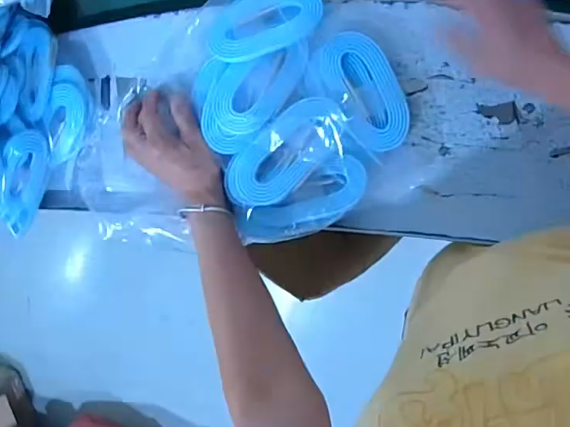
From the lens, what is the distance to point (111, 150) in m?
0.57

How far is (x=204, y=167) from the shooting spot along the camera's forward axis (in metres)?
0.49

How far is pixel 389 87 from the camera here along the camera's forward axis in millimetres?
438

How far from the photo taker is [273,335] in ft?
1.37

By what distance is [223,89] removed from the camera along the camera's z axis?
0.47 meters

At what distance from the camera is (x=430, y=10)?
0.42m

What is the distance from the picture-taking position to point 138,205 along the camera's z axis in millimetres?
532

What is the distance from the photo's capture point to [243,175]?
18.61 inches

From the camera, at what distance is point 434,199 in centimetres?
46.2
